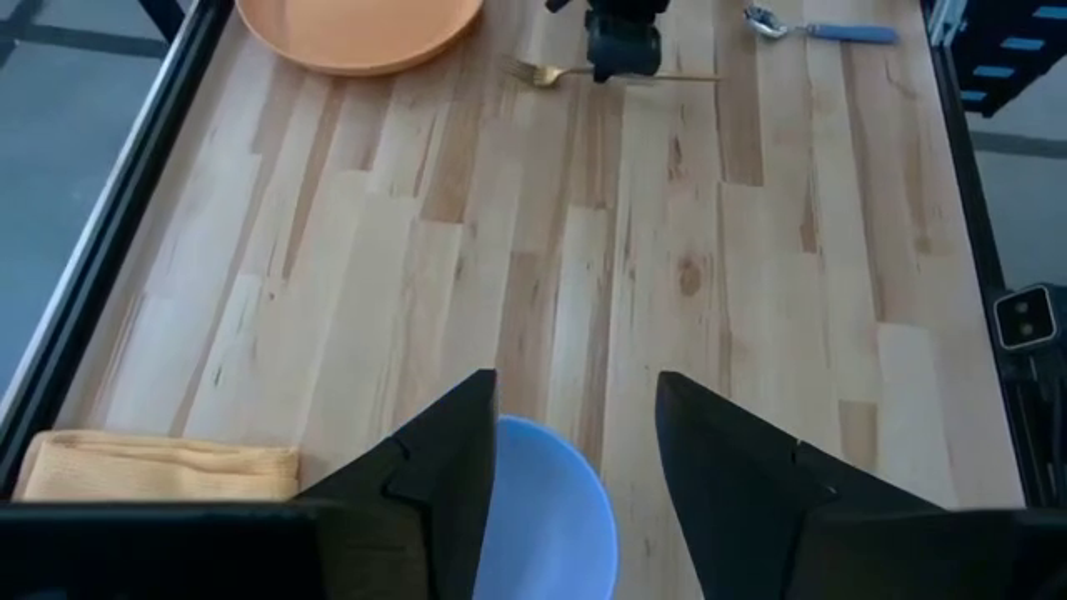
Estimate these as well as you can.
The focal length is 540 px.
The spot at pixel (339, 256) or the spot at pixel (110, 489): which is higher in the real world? spot at pixel (110, 489)
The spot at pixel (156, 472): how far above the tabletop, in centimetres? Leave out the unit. 1.9
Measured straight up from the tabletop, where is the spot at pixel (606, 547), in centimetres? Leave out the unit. 4.8
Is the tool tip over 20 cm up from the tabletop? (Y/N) Y
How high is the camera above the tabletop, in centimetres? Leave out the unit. 41.4
